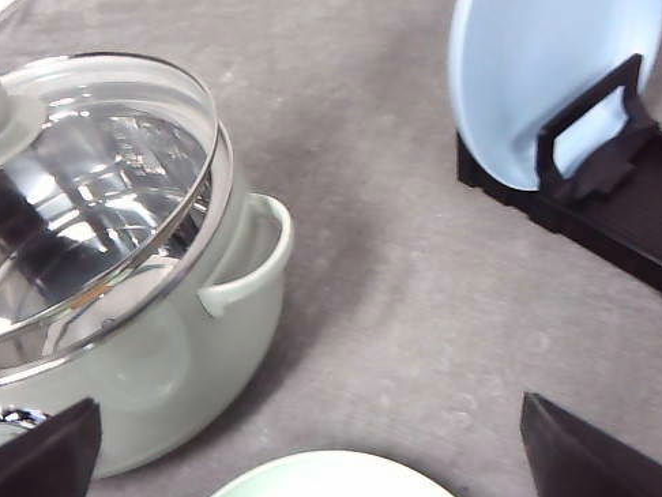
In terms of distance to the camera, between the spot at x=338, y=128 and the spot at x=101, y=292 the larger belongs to the spot at x=338, y=128.
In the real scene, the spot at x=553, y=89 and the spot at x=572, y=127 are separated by 0.033 m, point to point.
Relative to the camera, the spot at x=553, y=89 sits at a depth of 0.454 m.
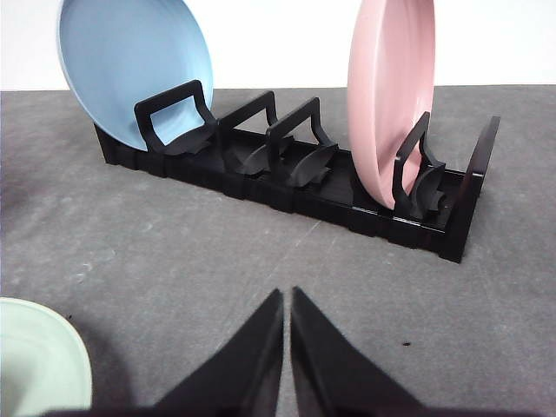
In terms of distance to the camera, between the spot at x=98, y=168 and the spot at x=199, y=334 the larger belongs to the spot at x=98, y=168.
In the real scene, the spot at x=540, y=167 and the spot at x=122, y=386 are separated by 0.450 m, point to point.
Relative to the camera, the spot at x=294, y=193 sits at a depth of 0.364 m.
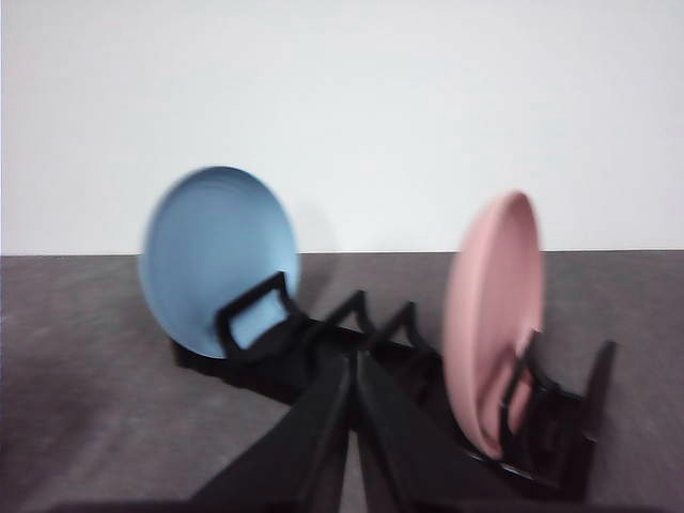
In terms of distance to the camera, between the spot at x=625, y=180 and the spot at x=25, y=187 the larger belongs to the spot at x=25, y=187.
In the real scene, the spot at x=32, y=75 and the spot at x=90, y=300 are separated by 0.350 m, point to point.
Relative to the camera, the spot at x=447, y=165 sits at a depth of 0.700 m.
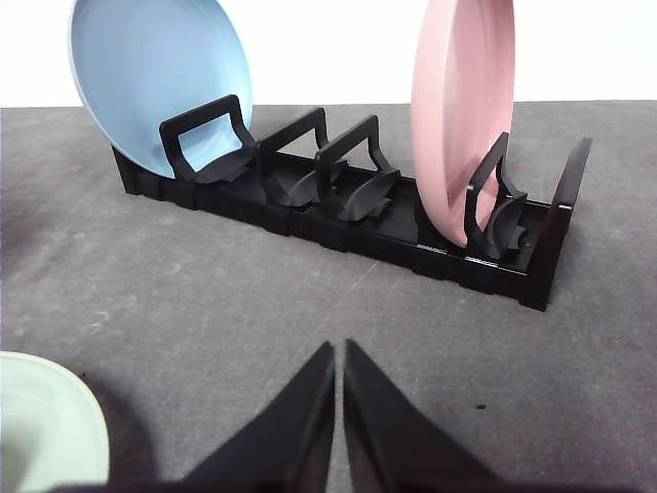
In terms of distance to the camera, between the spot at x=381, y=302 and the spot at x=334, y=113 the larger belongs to the spot at x=334, y=113.
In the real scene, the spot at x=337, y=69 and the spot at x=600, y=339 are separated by 0.528 m, point to point.
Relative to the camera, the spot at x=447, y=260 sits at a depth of 0.330 m.
